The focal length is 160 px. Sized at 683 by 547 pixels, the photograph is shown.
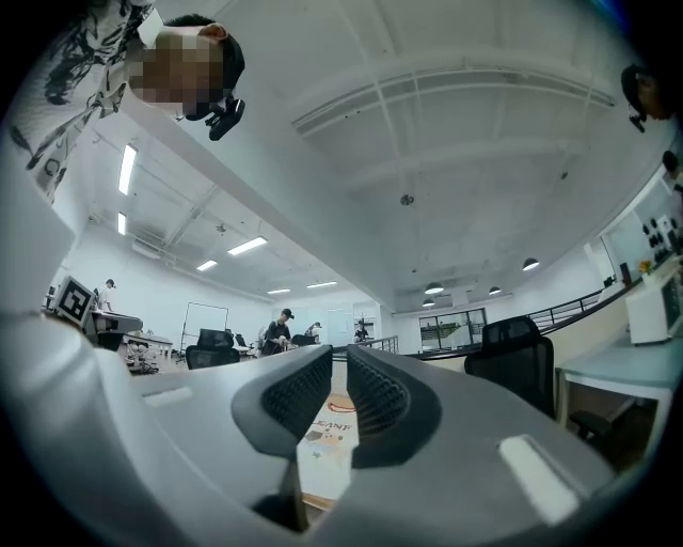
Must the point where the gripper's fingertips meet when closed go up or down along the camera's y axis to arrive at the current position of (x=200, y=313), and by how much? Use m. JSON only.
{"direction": "down", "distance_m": 1.218}

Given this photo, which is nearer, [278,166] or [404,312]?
[278,166]

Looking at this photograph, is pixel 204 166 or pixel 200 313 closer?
pixel 204 166

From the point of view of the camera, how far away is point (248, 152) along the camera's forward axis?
1034 millimetres

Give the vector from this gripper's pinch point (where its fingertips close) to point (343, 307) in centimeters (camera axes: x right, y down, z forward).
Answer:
(8.0, 147.9, 592.0)

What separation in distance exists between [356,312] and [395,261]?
2300 millimetres

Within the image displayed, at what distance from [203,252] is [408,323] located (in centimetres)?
828.4

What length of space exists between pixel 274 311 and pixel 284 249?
11.143 feet

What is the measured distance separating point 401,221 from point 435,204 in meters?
0.862

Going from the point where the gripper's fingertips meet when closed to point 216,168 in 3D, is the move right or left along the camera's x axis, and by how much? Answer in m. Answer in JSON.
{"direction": "left", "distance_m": 0.853}

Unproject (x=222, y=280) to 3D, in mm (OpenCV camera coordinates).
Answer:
(-4497, 516, 5311)

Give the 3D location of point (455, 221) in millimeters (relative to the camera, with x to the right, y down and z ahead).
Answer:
(2859, -1133, 3484)

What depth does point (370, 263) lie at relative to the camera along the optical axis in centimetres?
384.9

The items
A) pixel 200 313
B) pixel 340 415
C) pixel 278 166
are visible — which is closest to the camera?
pixel 340 415

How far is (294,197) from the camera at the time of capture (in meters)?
1.549

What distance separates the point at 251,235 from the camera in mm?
4004

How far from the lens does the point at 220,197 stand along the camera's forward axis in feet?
8.787

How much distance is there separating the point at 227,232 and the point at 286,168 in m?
3.402

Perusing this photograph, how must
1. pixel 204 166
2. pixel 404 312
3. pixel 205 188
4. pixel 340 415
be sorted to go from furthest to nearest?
pixel 404 312 → pixel 205 188 → pixel 204 166 → pixel 340 415

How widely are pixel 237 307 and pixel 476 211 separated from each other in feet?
27.113

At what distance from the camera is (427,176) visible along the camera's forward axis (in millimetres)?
2481

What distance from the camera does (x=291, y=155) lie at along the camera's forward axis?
5.213 ft

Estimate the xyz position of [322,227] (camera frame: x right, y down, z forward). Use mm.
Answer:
(-232, -505, 2002)

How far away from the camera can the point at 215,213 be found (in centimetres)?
306.7

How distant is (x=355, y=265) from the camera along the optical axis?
9.543ft

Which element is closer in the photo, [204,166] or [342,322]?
[204,166]

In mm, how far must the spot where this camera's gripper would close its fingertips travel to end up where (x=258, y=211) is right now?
1478
